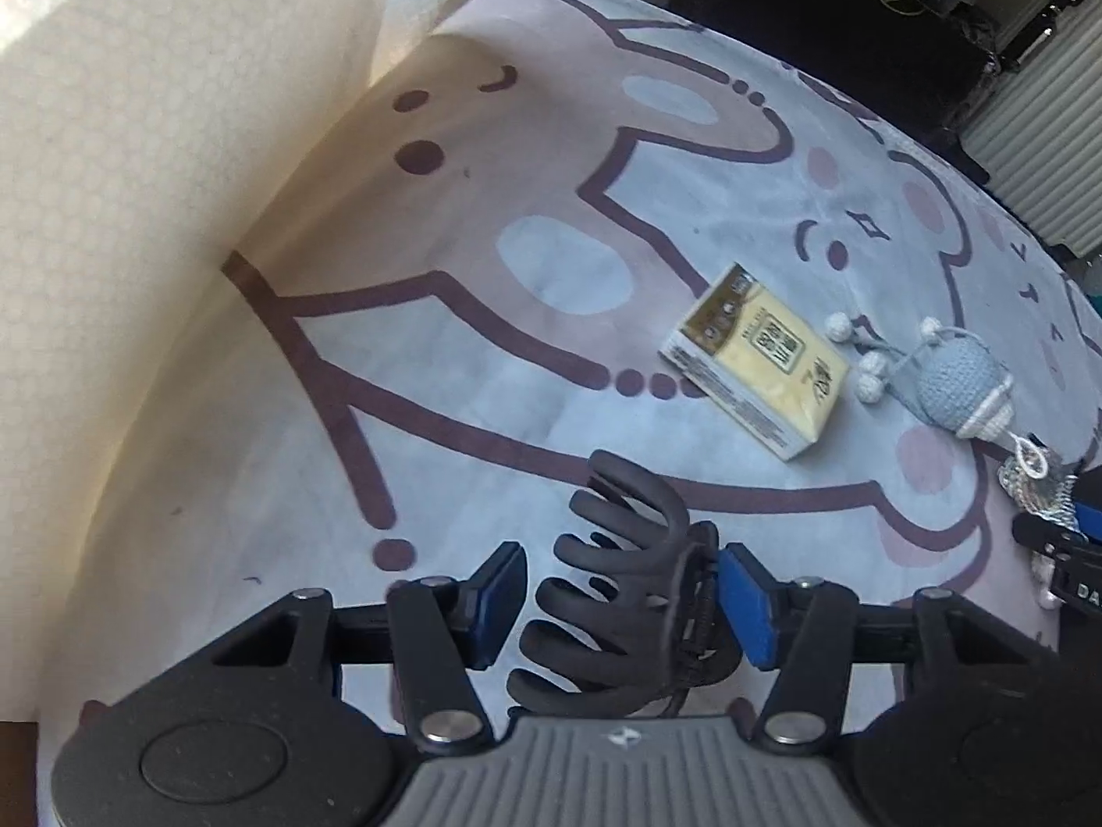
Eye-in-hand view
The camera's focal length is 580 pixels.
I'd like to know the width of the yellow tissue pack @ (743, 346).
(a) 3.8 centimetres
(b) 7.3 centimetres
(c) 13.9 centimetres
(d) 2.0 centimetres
(b)
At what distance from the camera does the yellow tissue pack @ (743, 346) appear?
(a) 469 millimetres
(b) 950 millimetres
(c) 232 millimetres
(c)
